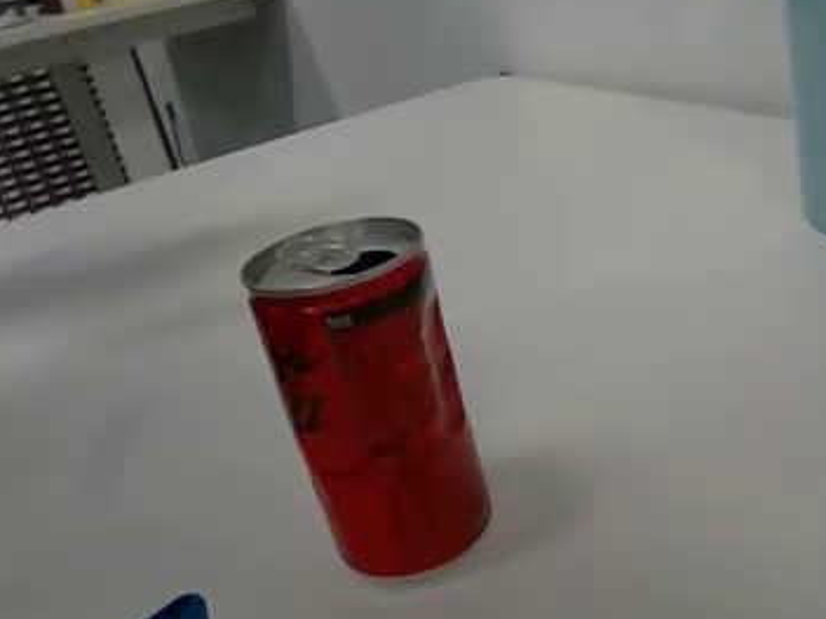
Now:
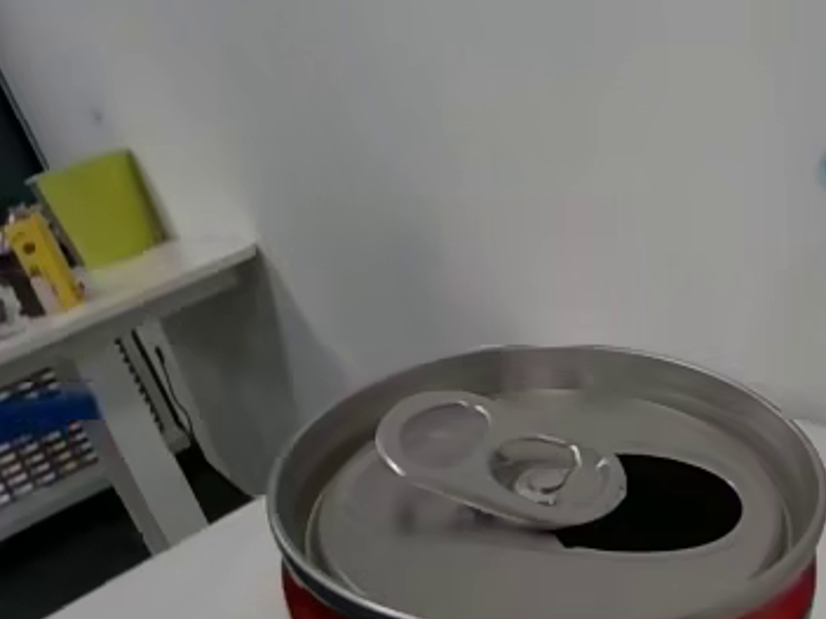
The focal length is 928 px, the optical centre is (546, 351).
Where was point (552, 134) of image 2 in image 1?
out of view
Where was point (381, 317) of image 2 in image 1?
[387, 46]
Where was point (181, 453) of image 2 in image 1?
hidden
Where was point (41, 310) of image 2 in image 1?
[59, 7]
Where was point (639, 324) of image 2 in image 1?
[619, 30]
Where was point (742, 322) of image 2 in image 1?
[709, 18]
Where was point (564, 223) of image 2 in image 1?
out of view
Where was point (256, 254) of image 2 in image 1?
out of view
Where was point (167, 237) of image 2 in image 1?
out of view
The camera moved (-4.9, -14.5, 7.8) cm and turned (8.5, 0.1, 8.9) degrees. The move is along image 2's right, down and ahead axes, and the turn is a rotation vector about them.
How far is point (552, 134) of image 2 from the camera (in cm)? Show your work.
Same point in image 1: out of view, so can't triangulate
Depth by eye ≈ 74.8 cm
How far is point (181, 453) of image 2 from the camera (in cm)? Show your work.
Same point in image 1: hidden, so can't triangulate
Depth by eye ≈ 329.8 cm
